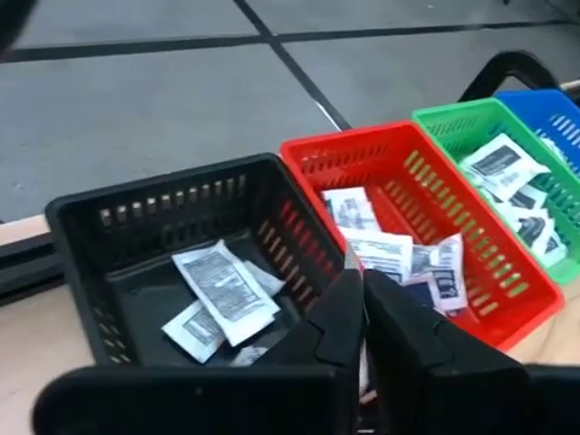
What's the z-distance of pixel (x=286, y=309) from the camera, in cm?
22.2 cm.
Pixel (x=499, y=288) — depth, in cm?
23.7 cm.
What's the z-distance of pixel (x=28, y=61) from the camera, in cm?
152.9 cm.
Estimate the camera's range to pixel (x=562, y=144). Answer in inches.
15.1 in.
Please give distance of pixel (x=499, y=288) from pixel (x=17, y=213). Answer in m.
1.284 m.
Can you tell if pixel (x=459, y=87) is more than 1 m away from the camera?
Yes.
